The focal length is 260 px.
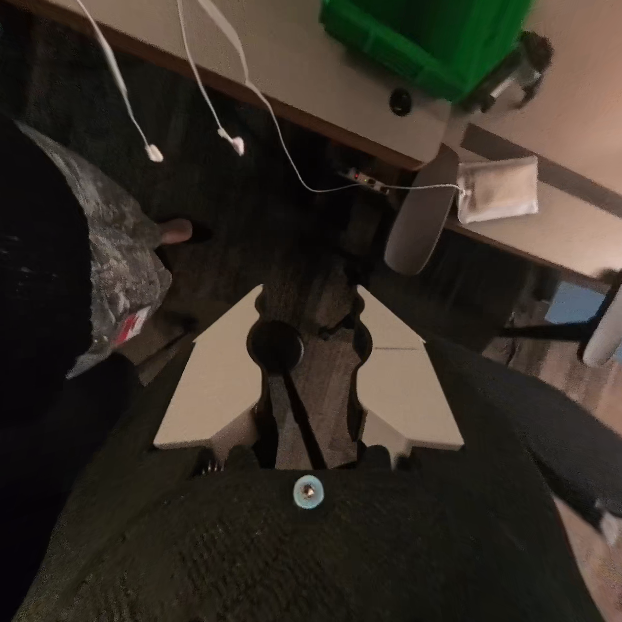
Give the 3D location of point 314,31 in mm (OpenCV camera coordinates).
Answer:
(5, -358, 334)

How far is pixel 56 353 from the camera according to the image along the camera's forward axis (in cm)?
29.5

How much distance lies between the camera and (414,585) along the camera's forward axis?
1.56 inches

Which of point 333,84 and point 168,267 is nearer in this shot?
point 333,84

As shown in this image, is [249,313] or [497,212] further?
[497,212]

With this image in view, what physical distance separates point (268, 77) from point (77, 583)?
444mm

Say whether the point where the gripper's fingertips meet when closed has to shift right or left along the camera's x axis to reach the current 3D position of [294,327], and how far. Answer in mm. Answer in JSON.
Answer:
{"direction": "left", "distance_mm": 74}

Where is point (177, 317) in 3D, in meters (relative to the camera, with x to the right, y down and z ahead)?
(-0.549, 0.026, 1.074)

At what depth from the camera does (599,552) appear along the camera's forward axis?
184.3cm

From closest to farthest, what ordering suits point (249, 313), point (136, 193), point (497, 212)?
point (249, 313) → point (497, 212) → point (136, 193)

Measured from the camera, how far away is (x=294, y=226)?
1.13 m

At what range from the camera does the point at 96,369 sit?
0.43 meters

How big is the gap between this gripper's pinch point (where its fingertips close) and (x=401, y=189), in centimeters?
42.7

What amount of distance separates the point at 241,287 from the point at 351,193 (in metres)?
0.64

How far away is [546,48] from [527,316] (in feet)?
4.44

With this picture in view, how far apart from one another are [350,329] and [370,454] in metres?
1.20

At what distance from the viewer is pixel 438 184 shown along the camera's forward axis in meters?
0.47

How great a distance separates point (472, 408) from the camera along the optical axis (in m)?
0.07

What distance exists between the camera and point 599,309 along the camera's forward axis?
24.34 inches

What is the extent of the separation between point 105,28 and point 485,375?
703mm

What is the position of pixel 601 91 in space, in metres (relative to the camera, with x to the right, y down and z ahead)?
(0.617, -0.465, 0.554)

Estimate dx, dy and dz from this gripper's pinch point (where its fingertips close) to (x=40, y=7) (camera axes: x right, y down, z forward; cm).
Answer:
(-29.7, -32.0, 13.4)

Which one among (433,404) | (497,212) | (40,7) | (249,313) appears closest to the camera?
(433,404)

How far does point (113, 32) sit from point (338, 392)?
1.26 metres

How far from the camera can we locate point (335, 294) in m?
1.21

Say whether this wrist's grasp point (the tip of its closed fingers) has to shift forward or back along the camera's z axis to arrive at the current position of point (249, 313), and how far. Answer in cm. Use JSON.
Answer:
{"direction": "back", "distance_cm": 4.4}

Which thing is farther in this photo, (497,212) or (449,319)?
(449,319)
